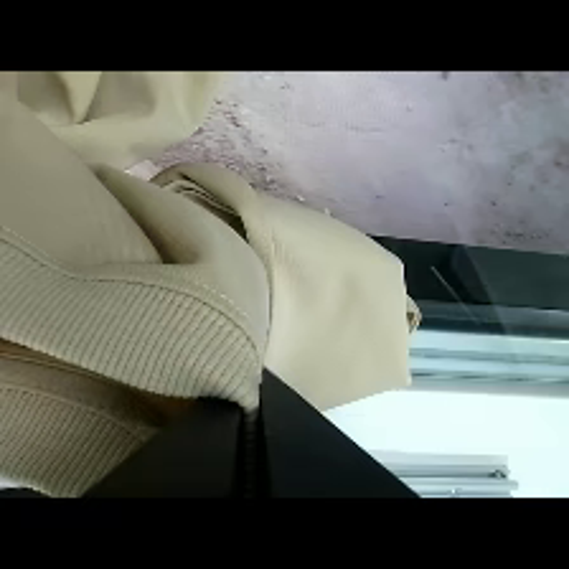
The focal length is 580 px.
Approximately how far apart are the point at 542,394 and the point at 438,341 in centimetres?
10.1

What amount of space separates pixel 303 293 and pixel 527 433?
25.0cm

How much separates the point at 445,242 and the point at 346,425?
15.1cm

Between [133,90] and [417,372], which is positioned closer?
[133,90]

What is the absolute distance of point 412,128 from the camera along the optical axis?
328 millimetres

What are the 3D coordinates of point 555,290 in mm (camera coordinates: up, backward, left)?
(16, -396, -209)

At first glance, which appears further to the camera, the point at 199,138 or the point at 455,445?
the point at 455,445

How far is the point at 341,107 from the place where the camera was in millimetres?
318

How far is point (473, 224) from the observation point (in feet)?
1.190

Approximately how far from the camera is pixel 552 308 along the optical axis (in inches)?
15.89

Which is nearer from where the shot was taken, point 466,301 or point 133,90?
point 133,90

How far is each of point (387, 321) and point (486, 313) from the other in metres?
0.087

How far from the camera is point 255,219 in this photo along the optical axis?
11.32 inches

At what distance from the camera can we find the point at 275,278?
0.302 meters

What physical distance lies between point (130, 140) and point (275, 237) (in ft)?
0.284

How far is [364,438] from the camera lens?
1.436 ft

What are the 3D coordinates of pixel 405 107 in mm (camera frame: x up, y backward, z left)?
(114, -322, -87)

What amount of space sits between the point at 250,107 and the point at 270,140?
2.1cm

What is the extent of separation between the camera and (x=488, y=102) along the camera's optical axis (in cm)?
32.6

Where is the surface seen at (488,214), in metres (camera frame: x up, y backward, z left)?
(0.062, -0.360, -0.149)

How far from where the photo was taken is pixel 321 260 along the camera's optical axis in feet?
1.050
